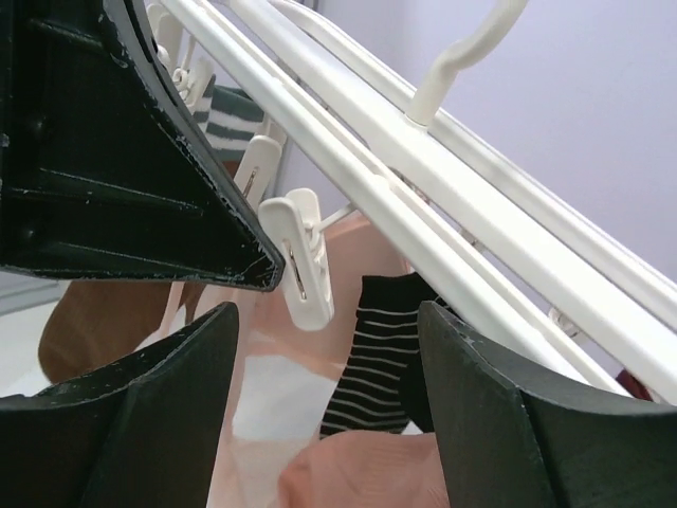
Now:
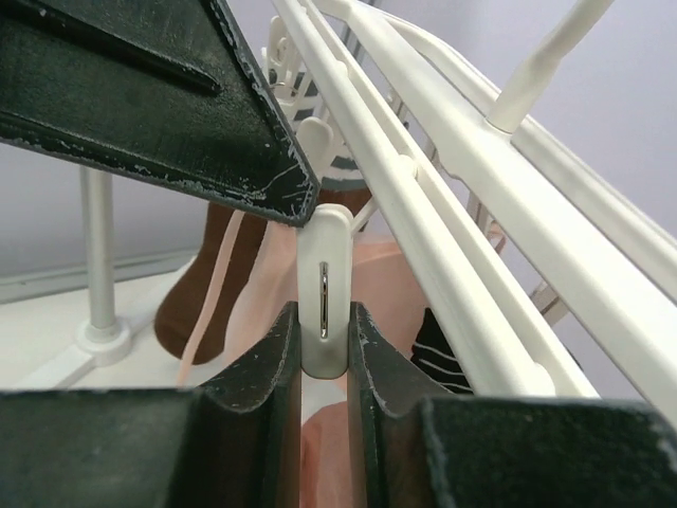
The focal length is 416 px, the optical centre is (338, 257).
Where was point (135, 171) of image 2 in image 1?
moved
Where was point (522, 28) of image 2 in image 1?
[456, 24]
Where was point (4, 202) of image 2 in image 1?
out of view
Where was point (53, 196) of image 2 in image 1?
hidden
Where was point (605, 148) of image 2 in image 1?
[537, 130]
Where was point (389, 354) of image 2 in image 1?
on the gripper
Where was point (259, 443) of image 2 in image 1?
on the gripper
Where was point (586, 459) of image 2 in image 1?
on the gripper
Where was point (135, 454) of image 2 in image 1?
on the gripper
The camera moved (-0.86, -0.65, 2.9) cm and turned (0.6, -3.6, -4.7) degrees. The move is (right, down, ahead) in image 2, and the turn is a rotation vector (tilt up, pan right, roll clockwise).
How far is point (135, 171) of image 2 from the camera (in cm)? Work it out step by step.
Match in image 1: it moved, so can't triangulate
Estimated depth ~ 8.4 cm
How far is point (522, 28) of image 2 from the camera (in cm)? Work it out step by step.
Match in image 1: (456, 24)
Lens distortion: small
Corrected for the turn = (456, 24) rotated by (-0.6, 3.6, 4.7) degrees = (503, 36)
Shift in x = 503 - 522 = -19 px
Pixels from centre = 503 - 338 = 165 px
Depth = (focal length * move right - pixels from centre * move ahead) / shift = (416 * (-0.86) - 165 * 2.9) / (-19) = (-357.76 - 478.5) / (-19) = -836.26 / (-19) = 44.0 cm
